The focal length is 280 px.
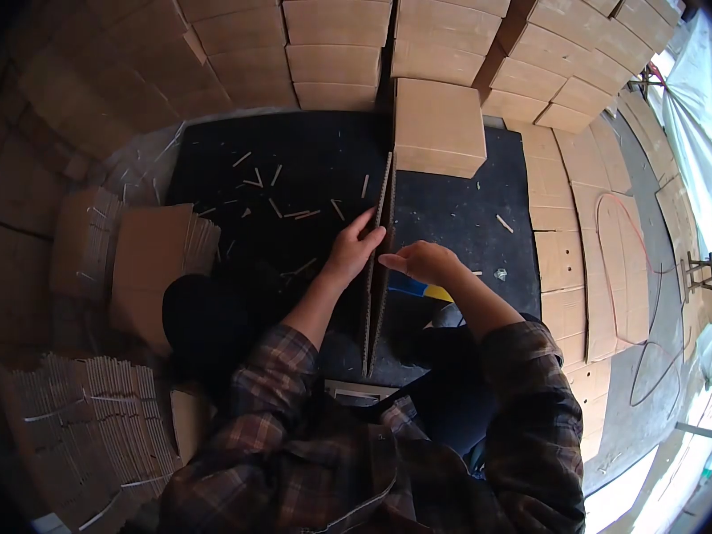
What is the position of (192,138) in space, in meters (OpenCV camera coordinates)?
(-0.589, -0.452, 0.779)

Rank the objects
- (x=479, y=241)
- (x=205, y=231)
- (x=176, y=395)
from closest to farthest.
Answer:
(x=176, y=395) < (x=205, y=231) < (x=479, y=241)

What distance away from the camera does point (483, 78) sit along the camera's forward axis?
0.621 metres

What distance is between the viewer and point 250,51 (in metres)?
0.549

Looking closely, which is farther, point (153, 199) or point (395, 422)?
point (153, 199)

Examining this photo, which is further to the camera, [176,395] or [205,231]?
[205,231]

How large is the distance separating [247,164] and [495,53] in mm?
828

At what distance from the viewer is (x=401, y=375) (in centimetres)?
71.9

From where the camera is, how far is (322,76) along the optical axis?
64.7 centimetres

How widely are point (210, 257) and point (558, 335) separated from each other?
110.4 centimetres

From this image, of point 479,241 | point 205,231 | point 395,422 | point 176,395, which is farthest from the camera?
point 479,241

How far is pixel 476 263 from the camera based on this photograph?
0.735m

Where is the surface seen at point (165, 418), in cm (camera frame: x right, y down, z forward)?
(-49.5, 39.6, 50.5)

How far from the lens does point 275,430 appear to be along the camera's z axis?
0.256 meters

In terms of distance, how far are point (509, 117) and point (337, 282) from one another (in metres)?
0.909

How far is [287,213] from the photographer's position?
0.769 m

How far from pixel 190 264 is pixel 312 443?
22.66 inches

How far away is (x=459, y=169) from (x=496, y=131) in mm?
290

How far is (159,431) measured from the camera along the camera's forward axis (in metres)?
0.467

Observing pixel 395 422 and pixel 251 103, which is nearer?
pixel 395 422

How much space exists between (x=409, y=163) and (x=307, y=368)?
601 mm

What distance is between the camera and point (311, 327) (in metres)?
0.371

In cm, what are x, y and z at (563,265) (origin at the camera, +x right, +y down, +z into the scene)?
(68.3, 0.2, 72.0)
